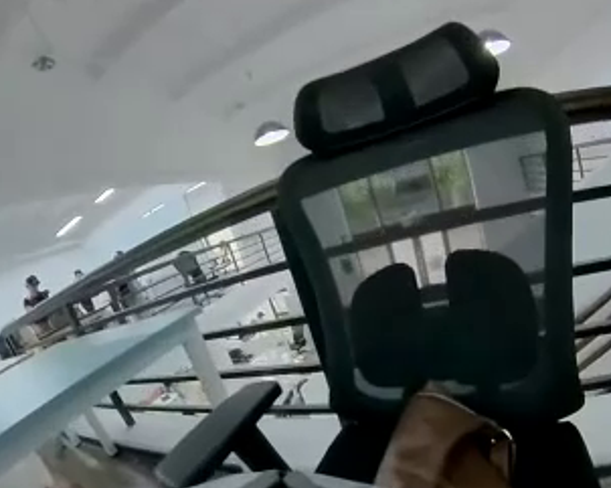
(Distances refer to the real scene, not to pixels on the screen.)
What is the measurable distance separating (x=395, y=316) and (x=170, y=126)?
15.603 feet

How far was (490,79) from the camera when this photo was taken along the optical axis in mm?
438

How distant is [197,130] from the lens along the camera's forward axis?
187.33 inches

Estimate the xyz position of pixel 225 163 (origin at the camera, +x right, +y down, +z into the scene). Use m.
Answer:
(-1.378, -1.461, 5.384)

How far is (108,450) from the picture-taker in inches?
49.94

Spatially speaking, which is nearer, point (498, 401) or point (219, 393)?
point (498, 401)

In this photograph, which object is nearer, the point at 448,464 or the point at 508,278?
the point at 448,464

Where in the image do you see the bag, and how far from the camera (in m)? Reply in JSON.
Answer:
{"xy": [454, 446], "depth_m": 0.352}

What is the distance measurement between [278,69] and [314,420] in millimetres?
4652

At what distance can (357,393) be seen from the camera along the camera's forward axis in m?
0.548

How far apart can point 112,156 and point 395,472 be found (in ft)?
14.266

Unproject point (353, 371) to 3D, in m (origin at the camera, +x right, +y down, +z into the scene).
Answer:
(0.096, 0.241, 0.548)

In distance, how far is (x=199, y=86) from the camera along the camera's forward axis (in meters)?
4.228

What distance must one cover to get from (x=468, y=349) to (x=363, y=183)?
0.337 metres

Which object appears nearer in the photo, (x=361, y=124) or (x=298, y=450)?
(x=361, y=124)

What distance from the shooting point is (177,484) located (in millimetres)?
247

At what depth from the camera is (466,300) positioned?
1.523ft

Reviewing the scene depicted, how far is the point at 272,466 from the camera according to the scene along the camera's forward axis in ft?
1.335
